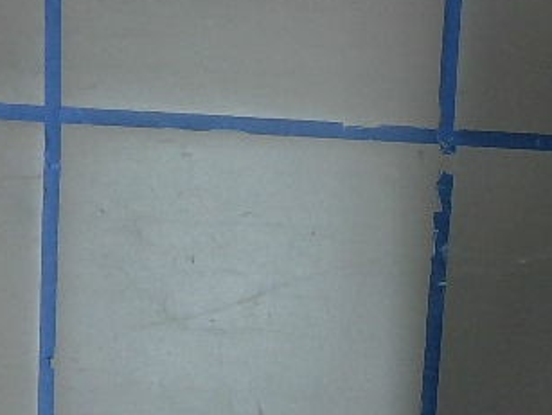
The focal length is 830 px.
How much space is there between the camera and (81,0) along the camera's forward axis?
0.498 m

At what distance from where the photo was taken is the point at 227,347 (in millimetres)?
527

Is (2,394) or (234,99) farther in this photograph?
(2,394)

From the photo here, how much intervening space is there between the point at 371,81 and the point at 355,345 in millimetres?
163

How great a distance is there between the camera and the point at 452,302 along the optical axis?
1.661ft

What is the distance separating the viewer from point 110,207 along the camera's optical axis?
0.519 meters

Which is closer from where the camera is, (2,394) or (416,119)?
(416,119)

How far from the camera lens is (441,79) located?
0.483 m

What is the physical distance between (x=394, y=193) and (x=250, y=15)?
5.36 inches

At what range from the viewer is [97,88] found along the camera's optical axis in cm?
50.6

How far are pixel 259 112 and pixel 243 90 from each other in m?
0.016

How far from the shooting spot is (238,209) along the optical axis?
1.675 feet

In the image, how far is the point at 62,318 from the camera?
535 mm

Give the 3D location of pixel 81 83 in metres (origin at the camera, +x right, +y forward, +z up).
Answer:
(-0.115, 0.507, 0.074)

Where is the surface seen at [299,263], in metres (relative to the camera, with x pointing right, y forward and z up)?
(0.014, 0.512, -0.034)

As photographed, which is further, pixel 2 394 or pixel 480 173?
pixel 2 394

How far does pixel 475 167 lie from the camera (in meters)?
0.490

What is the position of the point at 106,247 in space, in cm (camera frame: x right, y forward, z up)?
(-10.2, 52.3, -2.4)

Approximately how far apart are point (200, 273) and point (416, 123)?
16.0 centimetres

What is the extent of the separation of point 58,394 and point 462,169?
0.287 metres

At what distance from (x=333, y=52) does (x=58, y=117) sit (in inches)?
6.67
